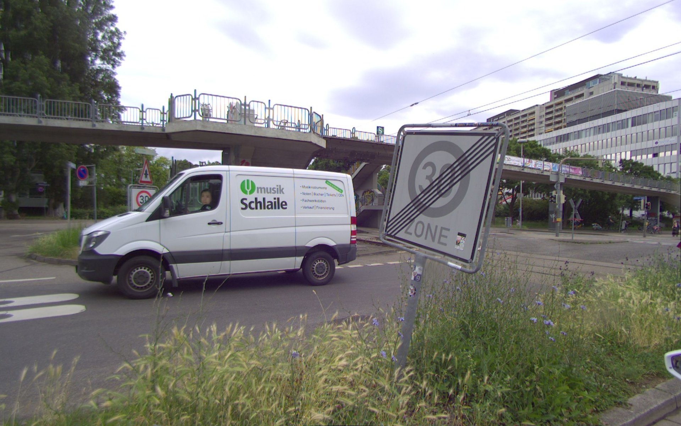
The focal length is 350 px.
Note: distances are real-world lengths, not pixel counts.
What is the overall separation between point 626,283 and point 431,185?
3.94 metres

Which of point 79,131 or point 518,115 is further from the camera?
point 79,131

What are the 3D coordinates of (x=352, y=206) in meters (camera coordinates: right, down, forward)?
(0.20, -0.20, 7.69)

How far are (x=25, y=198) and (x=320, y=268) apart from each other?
2090 inches

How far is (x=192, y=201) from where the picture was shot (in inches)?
243

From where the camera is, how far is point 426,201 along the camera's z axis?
2493 millimetres

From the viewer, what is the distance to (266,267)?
6.82m

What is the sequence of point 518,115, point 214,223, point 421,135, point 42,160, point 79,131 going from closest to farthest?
1. point 518,115
2. point 421,135
3. point 214,223
4. point 79,131
5. point 42,160

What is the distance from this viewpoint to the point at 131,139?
64.6 ft

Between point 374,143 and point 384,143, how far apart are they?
75 cm

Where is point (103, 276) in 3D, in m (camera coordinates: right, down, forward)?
(-3.83, 0.93, 5.59)

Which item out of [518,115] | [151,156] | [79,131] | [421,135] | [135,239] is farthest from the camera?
[151,156]

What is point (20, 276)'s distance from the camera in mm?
7169

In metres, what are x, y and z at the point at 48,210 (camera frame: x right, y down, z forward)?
(-34.04, -0.53, 40.33)

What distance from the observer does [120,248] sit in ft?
18.5

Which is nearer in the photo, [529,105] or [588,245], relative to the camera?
[529,105]

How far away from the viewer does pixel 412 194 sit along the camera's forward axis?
259 cm

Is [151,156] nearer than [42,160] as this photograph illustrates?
No

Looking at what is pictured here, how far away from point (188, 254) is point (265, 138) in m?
8.30

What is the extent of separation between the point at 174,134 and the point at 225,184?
7974 millimetres

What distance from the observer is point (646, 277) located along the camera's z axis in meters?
4.39

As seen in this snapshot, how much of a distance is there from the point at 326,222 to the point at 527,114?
217 inches

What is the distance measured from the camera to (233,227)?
648 cm
